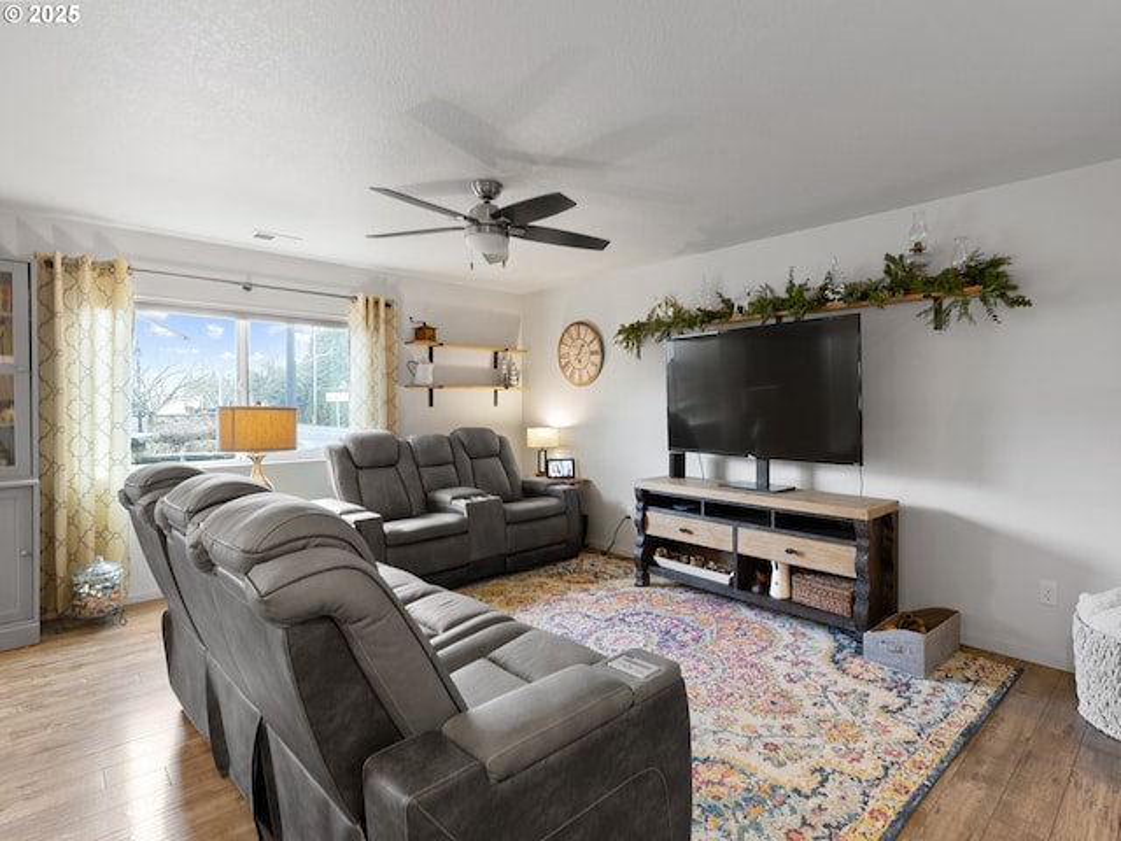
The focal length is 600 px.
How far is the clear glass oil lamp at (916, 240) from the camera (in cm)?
329.0
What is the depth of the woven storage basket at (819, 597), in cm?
334.0
